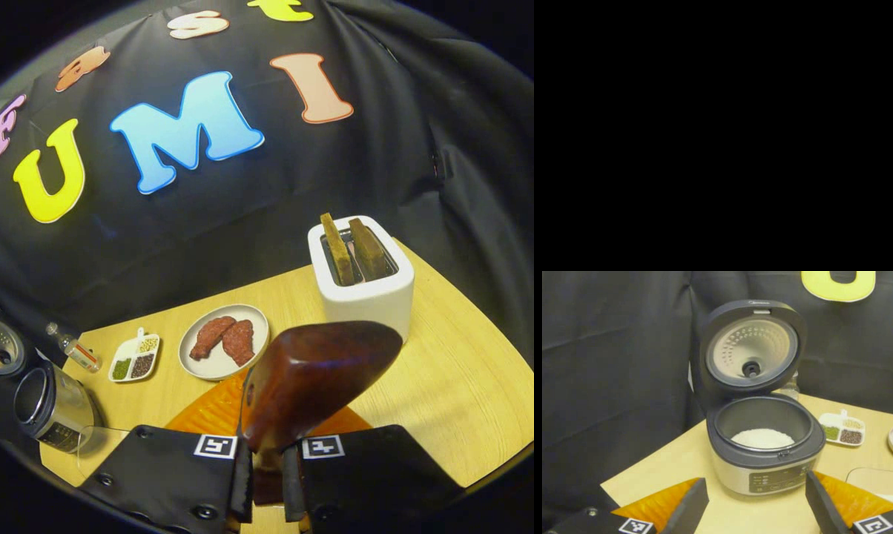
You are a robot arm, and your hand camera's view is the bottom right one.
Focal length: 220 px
- Distance (point (704, 404), point (832, 330)) (meters): 0.820
- range delta point (822, 461) minus point (800, 483) (meters): 0.097
- farther one between point (704, 404) and point (672, 453): point (704, 404)
- lens-to-point (832, 330) distance (meters): 0.686
- camera-to-point (694, 345) distance (meters): 1.077
- depth reading for point (883, 313) (meters): 0.530
